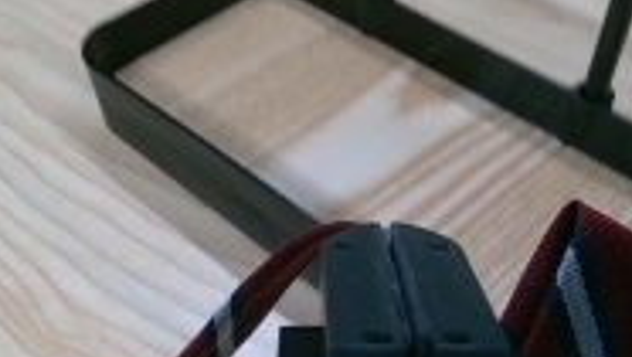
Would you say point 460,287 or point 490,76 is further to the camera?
point 490,76

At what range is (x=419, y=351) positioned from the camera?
0.08 metres

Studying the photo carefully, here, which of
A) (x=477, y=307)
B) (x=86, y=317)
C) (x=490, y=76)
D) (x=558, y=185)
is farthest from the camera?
(x=490, y=76)

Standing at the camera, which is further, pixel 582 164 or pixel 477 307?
pixel 582 164

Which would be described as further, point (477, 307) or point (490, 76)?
point (490, 76)

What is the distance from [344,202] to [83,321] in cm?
8.6

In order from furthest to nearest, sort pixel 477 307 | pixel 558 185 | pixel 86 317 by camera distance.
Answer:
pixel 558 185, pixel 86 317, pixel 477 307

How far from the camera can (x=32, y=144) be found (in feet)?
0.88

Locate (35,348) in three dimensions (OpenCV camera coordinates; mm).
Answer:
(-80, 48, 207)

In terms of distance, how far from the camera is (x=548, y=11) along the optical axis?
0.32 m

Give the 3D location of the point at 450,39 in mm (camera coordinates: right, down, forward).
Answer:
(47, -48, 266)

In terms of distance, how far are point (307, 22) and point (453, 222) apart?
0.373 ft

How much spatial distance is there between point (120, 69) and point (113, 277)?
87 millimetres

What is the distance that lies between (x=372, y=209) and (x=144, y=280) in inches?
2.87

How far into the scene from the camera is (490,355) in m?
0.08

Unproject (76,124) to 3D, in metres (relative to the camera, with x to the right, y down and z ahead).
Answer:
(-0.087, -0.019, 0.274)

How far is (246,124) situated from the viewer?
258 millimetres

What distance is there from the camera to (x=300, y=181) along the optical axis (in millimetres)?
238

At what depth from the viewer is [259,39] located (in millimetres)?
290

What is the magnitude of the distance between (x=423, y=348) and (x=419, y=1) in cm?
26.6

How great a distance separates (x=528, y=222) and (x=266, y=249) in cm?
8.1

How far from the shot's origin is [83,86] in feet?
0.95

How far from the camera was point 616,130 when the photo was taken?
23.1 cm
